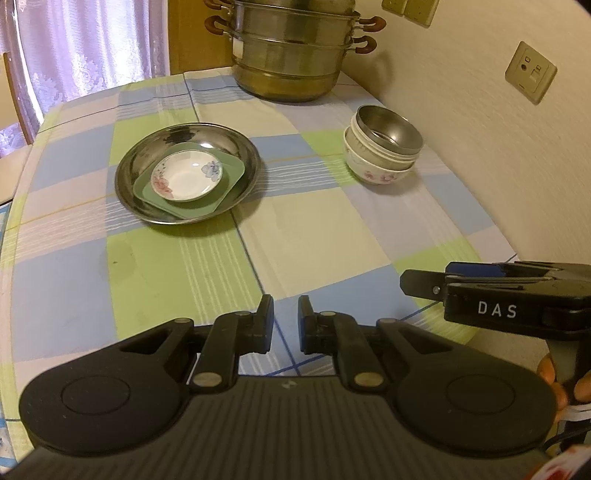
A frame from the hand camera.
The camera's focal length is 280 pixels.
(1) How much farther from the viewer is the surface at (x=146, y=85) than the surface at (x=86, y=419)?
A: 52.3 cm B: 35.2 cm
Solution: A
(2) Please compute the straight-line distance between the surface at (x=255, y=64) and the surface at (x=146, y=85).
A: 12.7 cm B: 30.3 cm C: 19.6 cm
Solution: B
(3) distance from camera to the surface at (x=95, y=85)?
A: 110.8 cm B: 21.0 cm C: 36.5 cm D: 63.6 cm
Solution: A
(4) Range to the surface at (x=255, y=64)?
A: 48.4 cm B: 27.5 cm
Solution: A
(5) Does the camera see the surface at (x=438, y=73) at a greater distance than the surface at (x=116, y=59)?
A: Yes B: No
Solution: B
(6) depth of the surface at (x=297, y=187)
A: 25.0 cm B: 15.1 cm C: 41.2 cm D: 9.1 cm
Solution: C
(7) In three-dimensional space, how far apart are the surface at (x=297, y=187) and the surface at (x=95, y=85)?
A: 87.8 cm B: 151.6 cm
Solution: B
